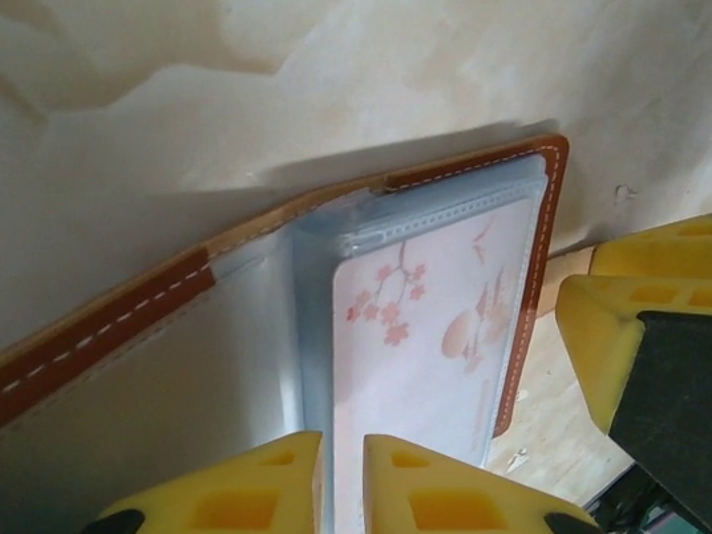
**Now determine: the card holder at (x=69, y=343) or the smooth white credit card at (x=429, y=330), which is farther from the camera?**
smooth white credit card

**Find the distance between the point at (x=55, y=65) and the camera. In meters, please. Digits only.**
0.065

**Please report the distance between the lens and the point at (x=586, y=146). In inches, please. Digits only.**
5.9

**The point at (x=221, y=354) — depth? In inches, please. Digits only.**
3.9

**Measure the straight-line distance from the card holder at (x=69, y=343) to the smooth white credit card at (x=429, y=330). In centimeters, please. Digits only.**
7.0

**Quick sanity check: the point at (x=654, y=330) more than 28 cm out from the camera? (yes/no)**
no

